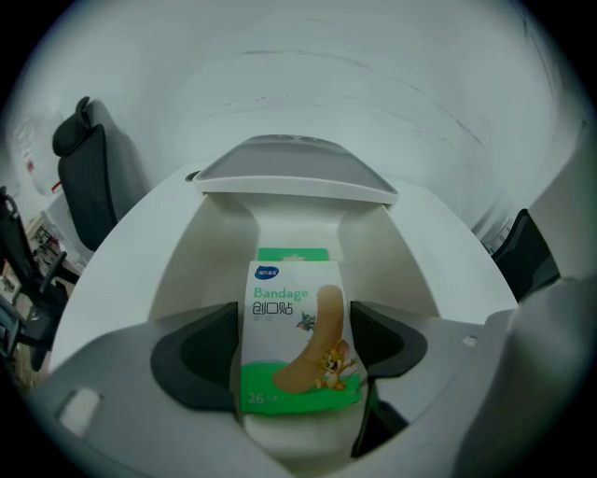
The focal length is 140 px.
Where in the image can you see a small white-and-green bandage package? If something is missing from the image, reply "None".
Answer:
(298,341)
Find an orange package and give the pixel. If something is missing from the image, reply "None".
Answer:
None
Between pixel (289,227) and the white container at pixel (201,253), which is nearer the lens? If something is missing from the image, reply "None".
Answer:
The white container at pixel (201,253).
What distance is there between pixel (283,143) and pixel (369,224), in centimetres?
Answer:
18.9 centimetres.
